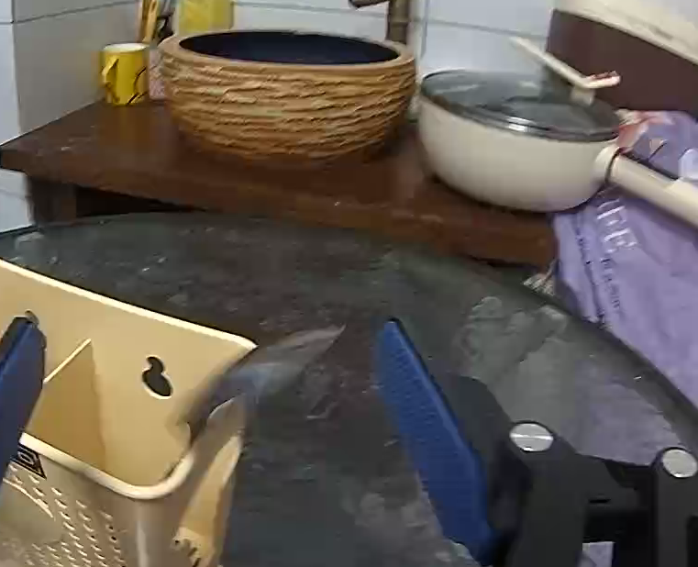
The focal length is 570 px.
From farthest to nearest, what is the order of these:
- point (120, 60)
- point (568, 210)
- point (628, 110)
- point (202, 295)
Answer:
point (120, 60) → point (628, 110) → point (568, 210) → point (202, 295)

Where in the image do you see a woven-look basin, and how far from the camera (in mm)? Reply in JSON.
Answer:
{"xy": [287, 96], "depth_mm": 648}

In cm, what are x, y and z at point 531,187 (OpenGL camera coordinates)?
(22.0, 10.3, -64.2)

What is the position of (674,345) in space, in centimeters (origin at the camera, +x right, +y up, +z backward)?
(37.9, -8.8, -57.2)

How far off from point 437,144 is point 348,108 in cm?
12.1

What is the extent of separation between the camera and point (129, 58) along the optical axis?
0.904 meters

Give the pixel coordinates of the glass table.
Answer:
(347, 546)

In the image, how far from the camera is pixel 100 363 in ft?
0.680

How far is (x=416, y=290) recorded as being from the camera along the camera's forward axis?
530 millimetres

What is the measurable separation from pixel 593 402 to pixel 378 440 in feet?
0.595

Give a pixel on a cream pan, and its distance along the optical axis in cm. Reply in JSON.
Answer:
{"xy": [512, 142], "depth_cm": 61.0}

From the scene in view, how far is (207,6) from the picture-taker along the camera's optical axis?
93.7 cm

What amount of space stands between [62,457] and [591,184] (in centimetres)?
65.2

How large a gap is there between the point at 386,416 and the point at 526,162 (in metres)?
0.368

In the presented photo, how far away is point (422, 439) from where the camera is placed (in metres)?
0.105

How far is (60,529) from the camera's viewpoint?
0.528 feet

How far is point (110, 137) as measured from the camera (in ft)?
2.593

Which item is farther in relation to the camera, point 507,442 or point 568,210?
point 568,210

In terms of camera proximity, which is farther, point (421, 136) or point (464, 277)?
point (421, 136)

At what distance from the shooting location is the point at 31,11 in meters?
0.701

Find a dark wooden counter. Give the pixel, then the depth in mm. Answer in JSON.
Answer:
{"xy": [117, 147], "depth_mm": 759}
